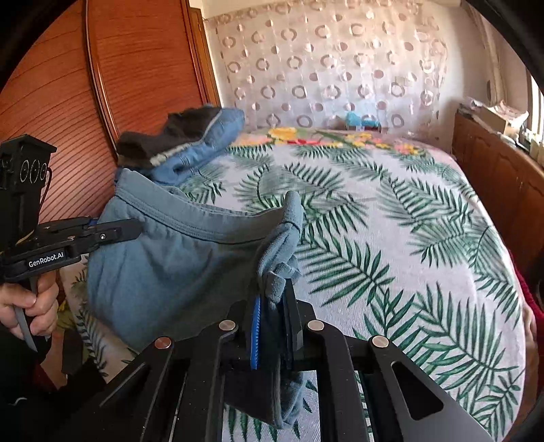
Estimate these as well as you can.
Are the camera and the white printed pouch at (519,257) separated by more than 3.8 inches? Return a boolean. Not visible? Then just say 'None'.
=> None
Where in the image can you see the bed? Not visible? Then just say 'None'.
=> (391,238)
